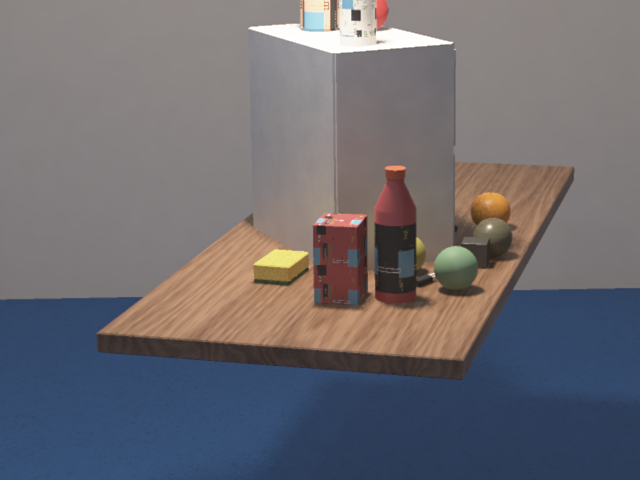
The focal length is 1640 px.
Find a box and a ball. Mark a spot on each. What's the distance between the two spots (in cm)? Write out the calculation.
Box: pixel (340, 258), depth: about 240.4 cm
Ball: pixel (495, 235), depth: about 262.7 cm
Offset across the image: about 25.3 cm
Depth offset = 262.7 - 240.4 = 22.3 cm
Straight-line distance = sqrt(offset across the image^2 + depth offset^2) = sqrt(25.3^2 + 22.3^2) = 33.7 cm
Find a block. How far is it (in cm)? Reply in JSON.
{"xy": [478, 249], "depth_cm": 259.1}
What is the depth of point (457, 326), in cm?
231.1
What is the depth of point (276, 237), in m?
2.786
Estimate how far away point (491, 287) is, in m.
2.496
